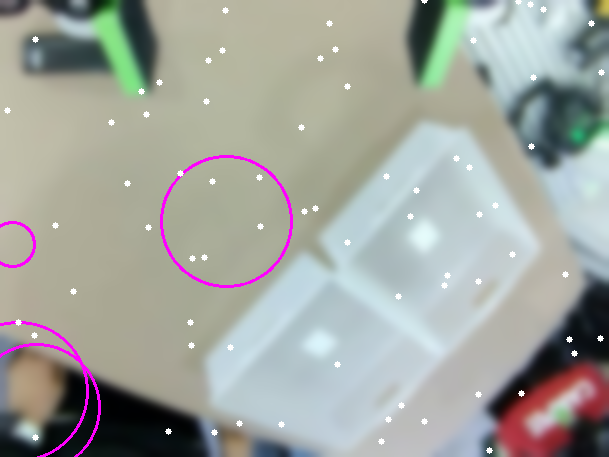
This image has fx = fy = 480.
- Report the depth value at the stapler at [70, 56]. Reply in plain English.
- Seen from the camera, the stapler at [70, 56] lies at a depth of 34.5 cm.
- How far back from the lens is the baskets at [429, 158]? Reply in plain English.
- The range from the camera to the baskets at [429, 158] is 50.8 cm.
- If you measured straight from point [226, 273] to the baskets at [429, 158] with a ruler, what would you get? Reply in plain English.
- Measured point to point, point [226, 273] and the baskets at [429, 158] are 26.1 cm apart.
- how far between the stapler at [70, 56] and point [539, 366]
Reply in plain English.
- The direct distance between the stapler at [70, 56] and point [539, 366] works out to 335.8 cm.
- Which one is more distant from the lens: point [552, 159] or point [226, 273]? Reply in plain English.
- Of point [552, 159] and point [226, 273], the more remote from the camera is point [552, 159].
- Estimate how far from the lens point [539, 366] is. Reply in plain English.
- The camera sees point [539, 366] at a depth of 295.8 cm.
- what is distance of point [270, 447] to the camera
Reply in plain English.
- The estimated depth of point [270, 447] from the camera is 215.2 cm.
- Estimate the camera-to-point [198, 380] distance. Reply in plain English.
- Point [198, 380] has a depth from the camera of 60.4 cm.
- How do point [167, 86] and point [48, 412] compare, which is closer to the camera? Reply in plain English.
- Of point [167, 86] and point [48, 412], the lower depth value goes to point [167, 86].
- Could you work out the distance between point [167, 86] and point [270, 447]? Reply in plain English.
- The direct distance between point [167, 86] and point [270, 447] works out to 209.4 cm.
